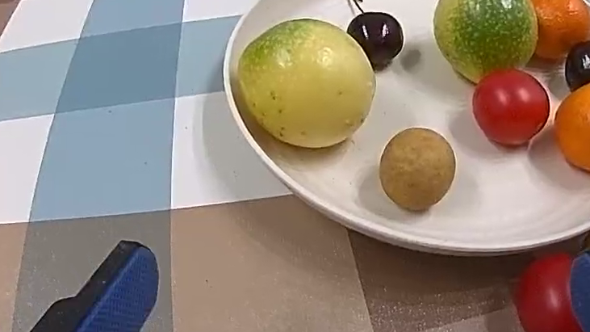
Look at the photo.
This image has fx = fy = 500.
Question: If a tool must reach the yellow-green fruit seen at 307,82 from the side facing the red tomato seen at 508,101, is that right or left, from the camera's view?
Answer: Right.

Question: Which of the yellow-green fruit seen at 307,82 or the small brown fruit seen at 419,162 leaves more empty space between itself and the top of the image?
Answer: The small brown fruit.

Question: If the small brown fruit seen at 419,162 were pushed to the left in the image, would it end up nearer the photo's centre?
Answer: Yes.

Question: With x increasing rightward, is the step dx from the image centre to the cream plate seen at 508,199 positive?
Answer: Yes.

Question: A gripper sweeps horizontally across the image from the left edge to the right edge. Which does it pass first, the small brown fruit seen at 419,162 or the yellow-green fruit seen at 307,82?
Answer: The yellow-green fruit.

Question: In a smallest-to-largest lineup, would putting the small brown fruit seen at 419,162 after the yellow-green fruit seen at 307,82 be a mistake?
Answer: Yes.

